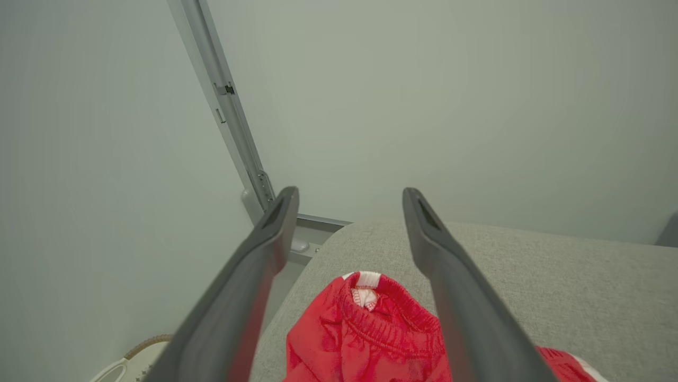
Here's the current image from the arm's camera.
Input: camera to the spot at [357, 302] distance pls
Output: 198 millimetres from the camera.
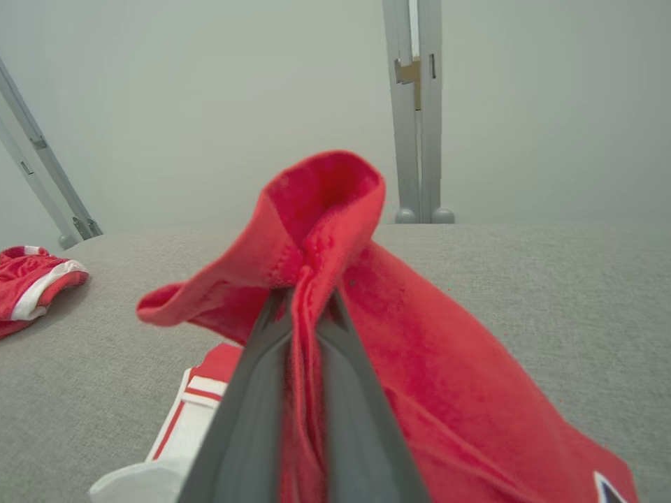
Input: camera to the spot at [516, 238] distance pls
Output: 345 millimetres from the camera.
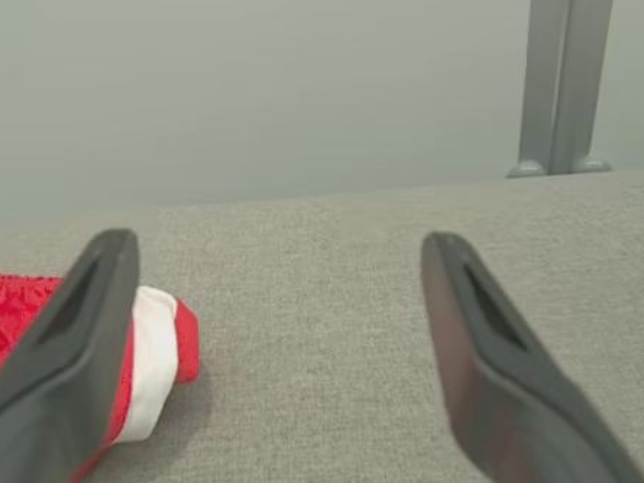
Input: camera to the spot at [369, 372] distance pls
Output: 295 millimetres from the camera.
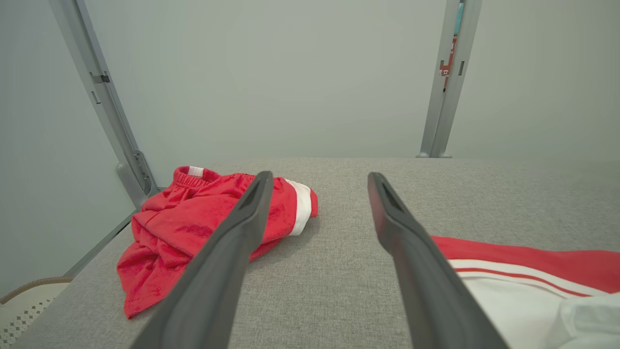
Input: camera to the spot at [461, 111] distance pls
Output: 655 millimetres from the camera.
